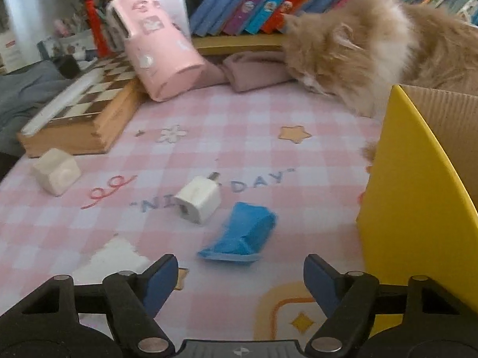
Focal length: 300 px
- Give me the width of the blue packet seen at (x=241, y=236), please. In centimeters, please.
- 3.3 centimeters wide.
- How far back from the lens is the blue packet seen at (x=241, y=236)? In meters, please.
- Approximately 0.199 meters.
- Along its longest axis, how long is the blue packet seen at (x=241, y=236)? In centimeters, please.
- around 4.8 centimeters
